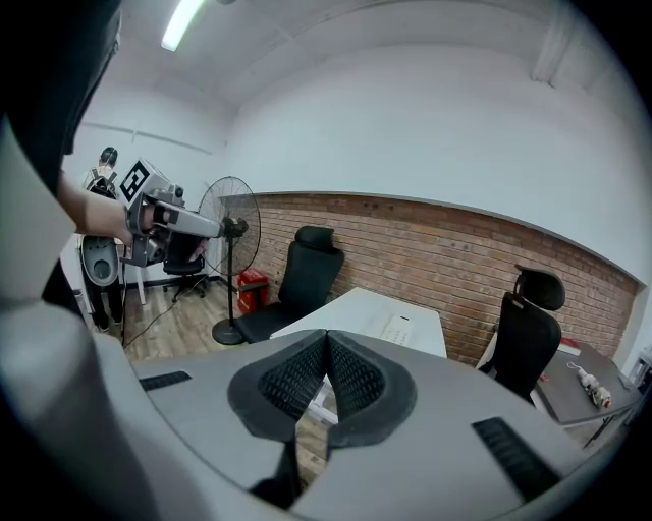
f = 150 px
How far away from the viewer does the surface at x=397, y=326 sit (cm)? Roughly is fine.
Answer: 58 cm
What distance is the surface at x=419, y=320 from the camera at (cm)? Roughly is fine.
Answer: 77 cm
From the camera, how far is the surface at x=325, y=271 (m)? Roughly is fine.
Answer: 1.17 m
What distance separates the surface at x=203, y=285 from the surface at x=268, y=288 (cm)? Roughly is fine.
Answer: 140 cm
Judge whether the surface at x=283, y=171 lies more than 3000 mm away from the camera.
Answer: no
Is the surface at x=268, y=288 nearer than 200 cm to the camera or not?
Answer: yes
